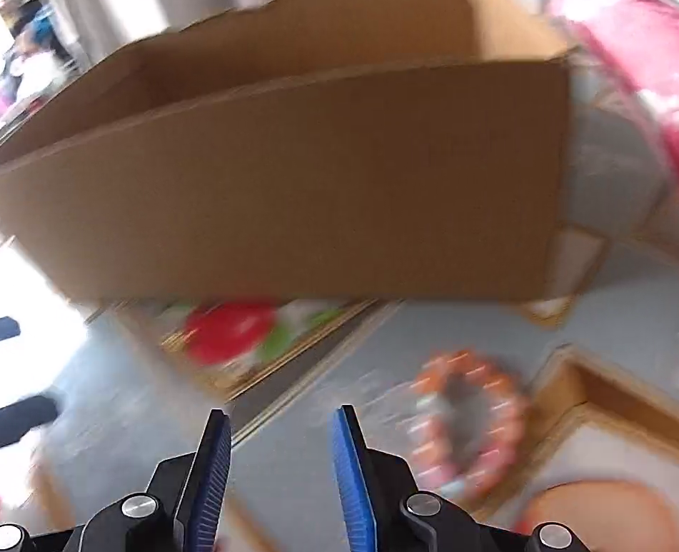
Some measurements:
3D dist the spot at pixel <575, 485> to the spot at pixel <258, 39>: 333 mm
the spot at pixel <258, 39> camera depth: 295 mm
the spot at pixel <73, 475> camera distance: 163 mm
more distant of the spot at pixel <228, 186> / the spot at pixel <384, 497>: The spot at pixel <228, 186>
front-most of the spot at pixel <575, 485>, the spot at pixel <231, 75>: The spot at pixel <575, 485>
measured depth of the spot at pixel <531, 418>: 146 mm
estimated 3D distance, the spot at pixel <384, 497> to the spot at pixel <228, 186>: 105 mm
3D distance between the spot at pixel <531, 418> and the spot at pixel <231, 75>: 313 mm
